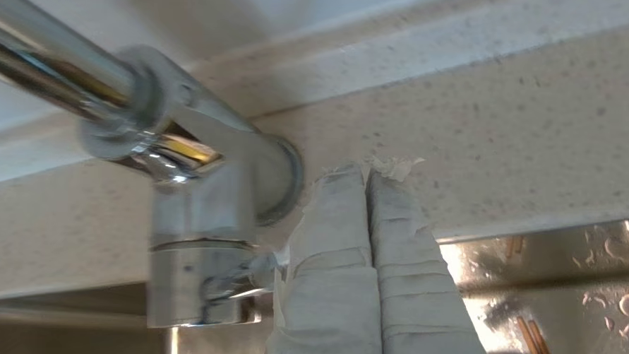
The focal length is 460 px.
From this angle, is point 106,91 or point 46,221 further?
point 46,221

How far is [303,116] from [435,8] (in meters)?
0.091

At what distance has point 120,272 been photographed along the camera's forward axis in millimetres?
289

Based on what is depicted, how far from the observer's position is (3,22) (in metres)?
0.127

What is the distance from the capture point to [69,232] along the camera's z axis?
0.312 meters

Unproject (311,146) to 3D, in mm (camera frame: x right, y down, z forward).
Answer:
(-2, -17, 263)

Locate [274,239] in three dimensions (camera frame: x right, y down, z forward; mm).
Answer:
(-24, 38, 269)

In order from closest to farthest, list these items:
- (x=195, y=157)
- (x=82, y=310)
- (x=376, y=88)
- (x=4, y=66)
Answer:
(x=4, y=66)
(x=195, y=157)
(x=376, y=88)
(x=82, y=310)

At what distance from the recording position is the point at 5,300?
335 mm

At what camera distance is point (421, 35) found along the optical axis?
22.9 cm

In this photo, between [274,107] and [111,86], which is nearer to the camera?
[111,86]

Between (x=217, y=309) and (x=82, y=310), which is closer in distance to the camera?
(x=217, y=309)

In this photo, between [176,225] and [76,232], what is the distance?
159mm

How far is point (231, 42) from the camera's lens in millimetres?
243

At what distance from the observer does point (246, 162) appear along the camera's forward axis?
204 millimetres

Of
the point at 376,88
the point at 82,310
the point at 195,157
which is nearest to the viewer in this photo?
the point at 195,157

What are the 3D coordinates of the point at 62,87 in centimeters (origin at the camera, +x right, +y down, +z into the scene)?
(-8.1, -2.8, 14.8)

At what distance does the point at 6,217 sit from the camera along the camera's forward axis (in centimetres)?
33.9

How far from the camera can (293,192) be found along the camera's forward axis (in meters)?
0.256

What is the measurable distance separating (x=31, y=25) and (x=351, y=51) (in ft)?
0.479

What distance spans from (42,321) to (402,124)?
1.109 ft

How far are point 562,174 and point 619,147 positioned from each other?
0.027 meters

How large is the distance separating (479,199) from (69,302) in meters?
0.306
